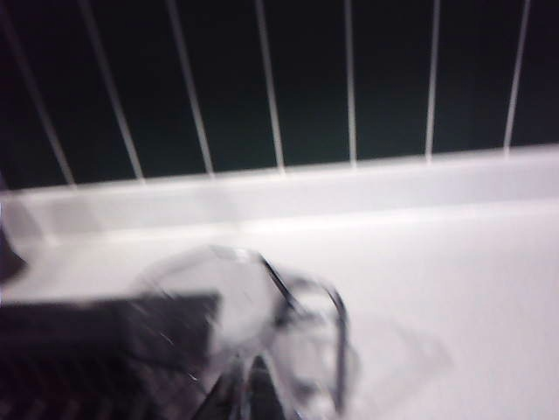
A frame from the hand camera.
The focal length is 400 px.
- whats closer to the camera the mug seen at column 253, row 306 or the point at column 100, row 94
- the mug seen at column 253, row 306
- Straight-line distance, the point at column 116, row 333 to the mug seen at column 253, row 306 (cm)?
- 10.7 centimeters
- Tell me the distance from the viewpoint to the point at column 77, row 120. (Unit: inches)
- 15.9 inches
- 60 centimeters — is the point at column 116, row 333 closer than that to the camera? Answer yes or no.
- yes
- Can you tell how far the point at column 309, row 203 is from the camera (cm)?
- 42.6 centimeters
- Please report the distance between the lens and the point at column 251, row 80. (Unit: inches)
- 14.9 inches
